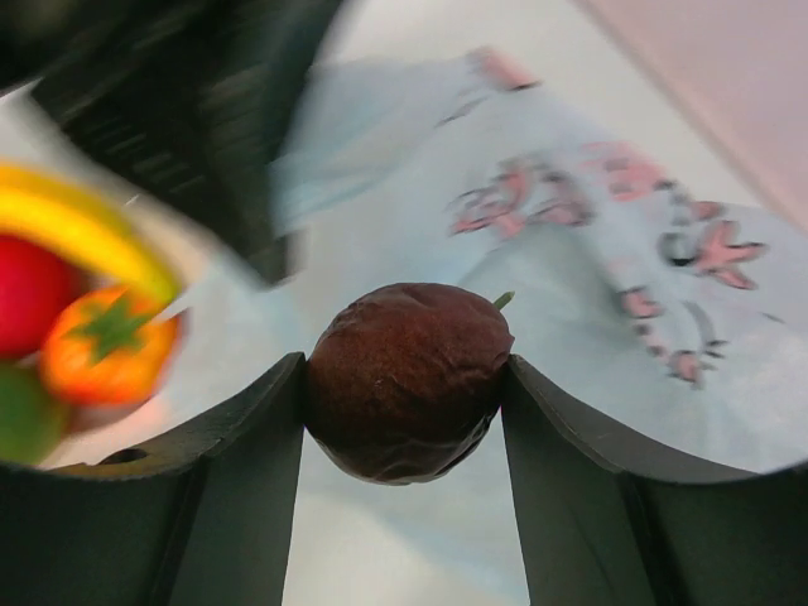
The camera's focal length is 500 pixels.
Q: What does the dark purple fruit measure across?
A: 54mm
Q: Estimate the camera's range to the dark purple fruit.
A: 124mm
